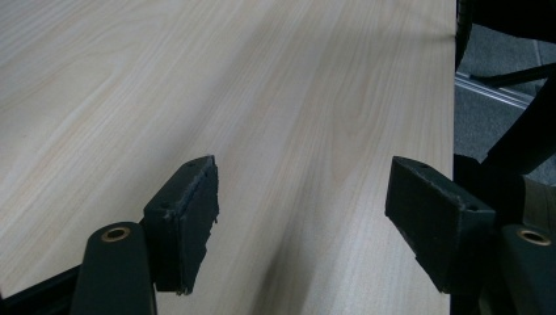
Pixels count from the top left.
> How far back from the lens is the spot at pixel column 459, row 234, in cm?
6.7cm
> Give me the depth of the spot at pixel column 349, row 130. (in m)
0.189m
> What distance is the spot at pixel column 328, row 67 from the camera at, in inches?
8.6in
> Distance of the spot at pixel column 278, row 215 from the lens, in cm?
15.2cm
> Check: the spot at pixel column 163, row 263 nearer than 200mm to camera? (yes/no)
yes
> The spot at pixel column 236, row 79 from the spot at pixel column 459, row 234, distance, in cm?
16.7cm
